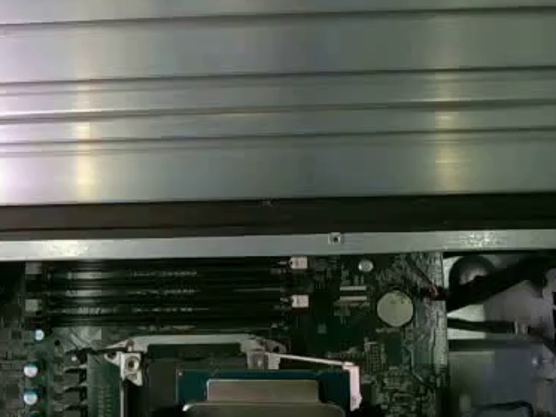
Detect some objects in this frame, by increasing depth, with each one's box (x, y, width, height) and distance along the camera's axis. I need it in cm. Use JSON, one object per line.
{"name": "black RAM slot", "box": [45, 289, 241, 16], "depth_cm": 33.6}
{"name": "black RAM slot", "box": [30, 276, 261, 17], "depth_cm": 33.7}
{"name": "black RAM slot", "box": [39, 258, 249, 20], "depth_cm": 33.7}
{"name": "black RAM slot", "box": [46, 299, 242, 15], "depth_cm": 33.7}
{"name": "black RAM slot", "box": [49, 313, 231, 18], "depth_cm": 33.8}

